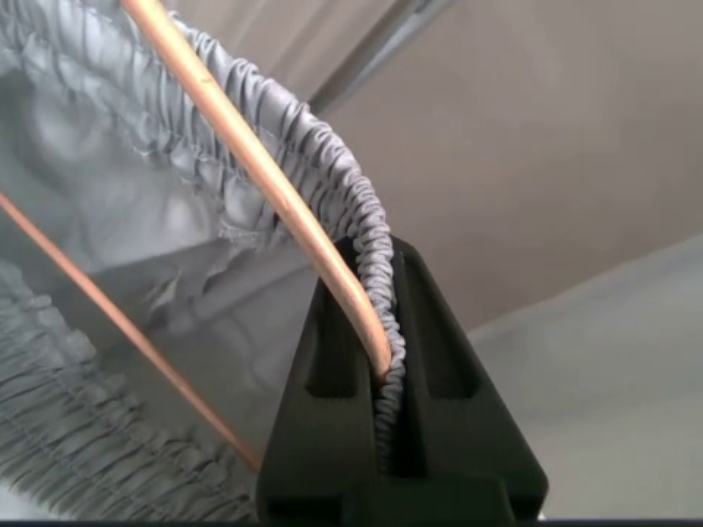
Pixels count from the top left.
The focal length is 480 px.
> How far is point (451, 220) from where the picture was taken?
About 50.7 inches from the camera.
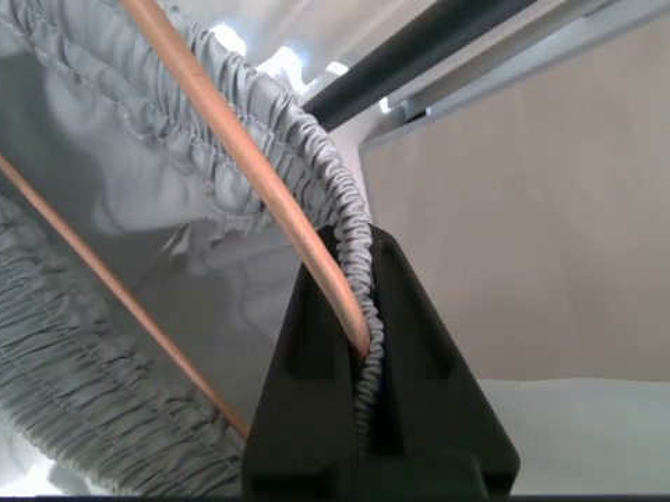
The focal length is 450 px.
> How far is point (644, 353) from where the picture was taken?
About 41.2 inches from the camera.
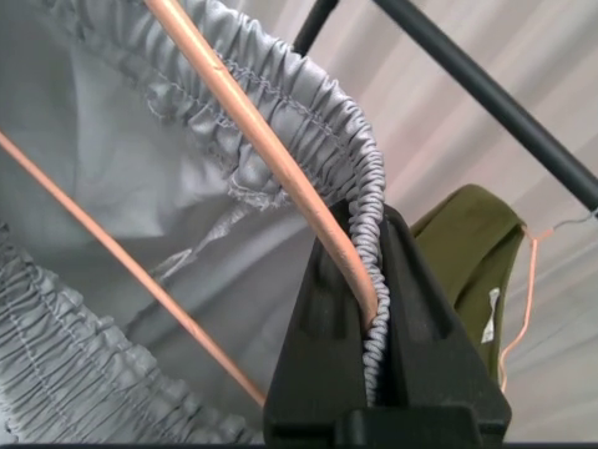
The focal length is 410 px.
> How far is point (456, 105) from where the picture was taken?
About 40.6 inches from the camera.
